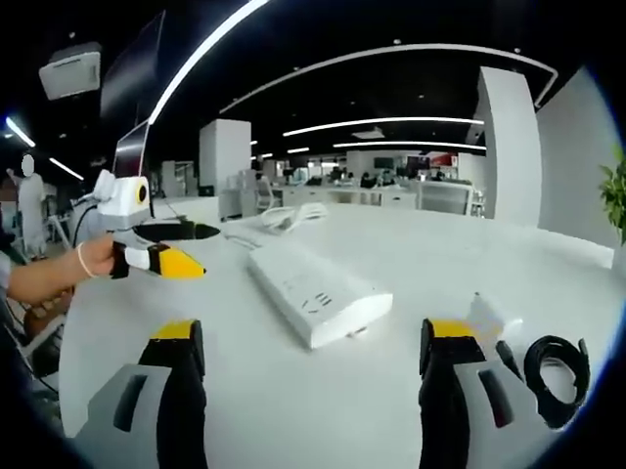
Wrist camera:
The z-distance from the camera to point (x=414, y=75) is 2228 millimetres.
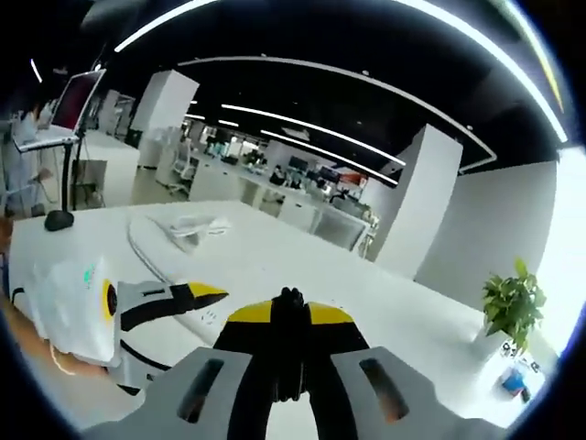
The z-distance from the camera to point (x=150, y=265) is 312 millimetres.
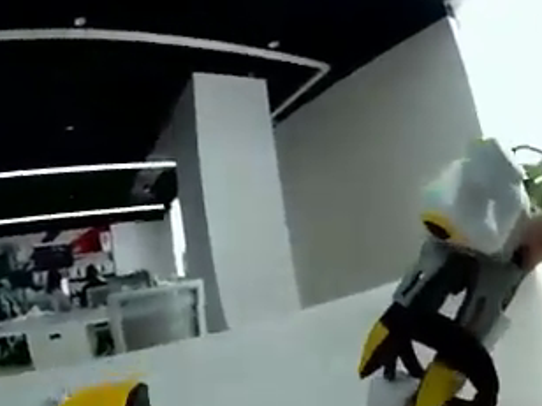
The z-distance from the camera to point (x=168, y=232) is 5568 millimetres.
